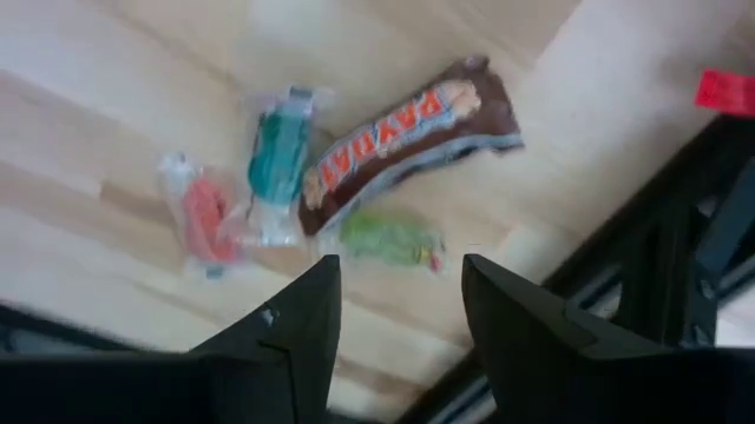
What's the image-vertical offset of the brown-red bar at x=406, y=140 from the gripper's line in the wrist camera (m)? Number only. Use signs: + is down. -0.031
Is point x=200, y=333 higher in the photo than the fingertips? no
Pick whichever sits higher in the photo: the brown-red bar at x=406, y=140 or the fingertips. the brown-red bar at x=406, y=140
